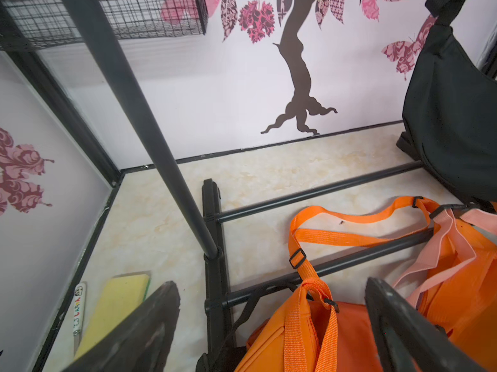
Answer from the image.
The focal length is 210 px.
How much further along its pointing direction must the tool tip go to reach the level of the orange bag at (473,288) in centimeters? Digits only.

15.2

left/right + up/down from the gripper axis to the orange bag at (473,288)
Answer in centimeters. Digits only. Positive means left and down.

(-31.0, 20.2)

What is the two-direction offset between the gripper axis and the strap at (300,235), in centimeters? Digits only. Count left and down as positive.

(-6.2, 20.6)

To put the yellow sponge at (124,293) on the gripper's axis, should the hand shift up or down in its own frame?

down

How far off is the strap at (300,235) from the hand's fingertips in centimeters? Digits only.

34.3

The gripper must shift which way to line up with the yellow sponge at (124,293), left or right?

left

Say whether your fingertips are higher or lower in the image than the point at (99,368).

higher

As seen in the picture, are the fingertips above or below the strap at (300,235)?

below

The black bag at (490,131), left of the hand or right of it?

right

